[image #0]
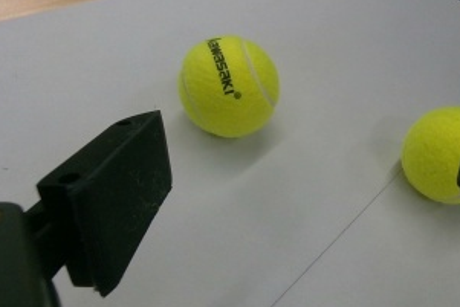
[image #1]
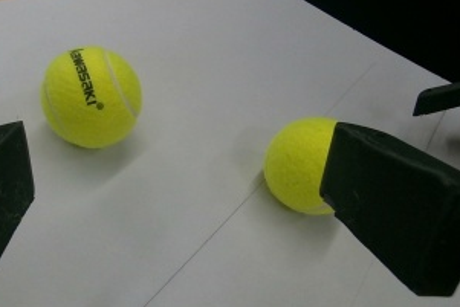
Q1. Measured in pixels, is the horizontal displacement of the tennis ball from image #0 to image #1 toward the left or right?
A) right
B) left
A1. B) left

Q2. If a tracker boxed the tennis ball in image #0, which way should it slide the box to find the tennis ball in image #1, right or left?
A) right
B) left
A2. B) left

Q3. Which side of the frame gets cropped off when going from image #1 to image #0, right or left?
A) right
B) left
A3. A) right

